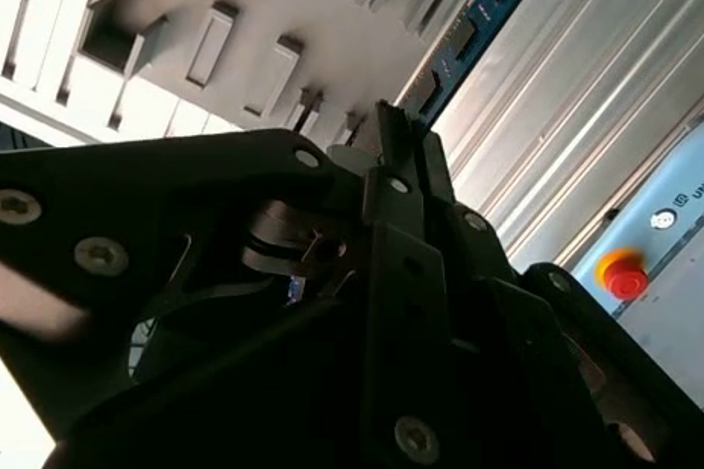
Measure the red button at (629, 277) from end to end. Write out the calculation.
Actual size ~ 2.8 cm
Edges: (607, 289), (643, 271)
Size in the image = sqrt((643 - 607)**2 + (289 - 271)**2) = 40 px
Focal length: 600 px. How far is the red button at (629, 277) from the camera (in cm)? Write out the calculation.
Depth = focal length * actual size / size in the image = 600 * 2.8 / 40 = 42.0 cm
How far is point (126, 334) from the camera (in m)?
0.076
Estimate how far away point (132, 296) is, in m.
0.074
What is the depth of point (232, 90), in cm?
41.9
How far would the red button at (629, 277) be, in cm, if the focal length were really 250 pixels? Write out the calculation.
Depth = focal length * actual size / size in the image = 250 * 2.8 / 40 = 17.5 cm
